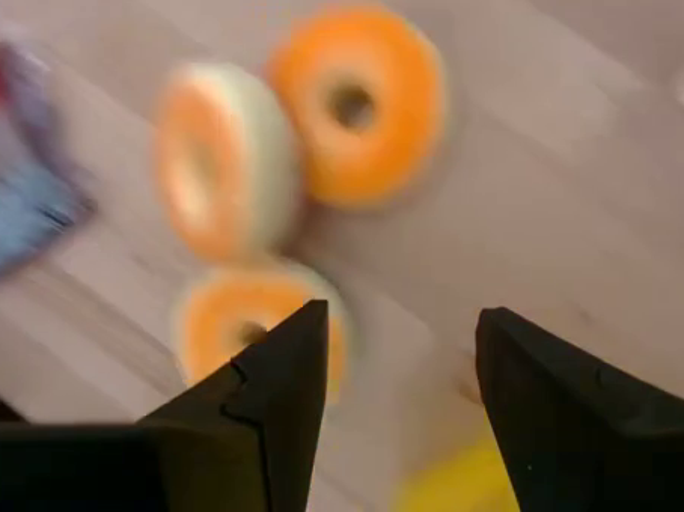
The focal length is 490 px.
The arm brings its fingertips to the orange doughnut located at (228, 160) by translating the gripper 60 mm to the left, 19 mm up and 83 mm forward.
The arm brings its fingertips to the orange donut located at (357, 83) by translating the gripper 12 mm to the left, 44 mm up and 114 mm forward.
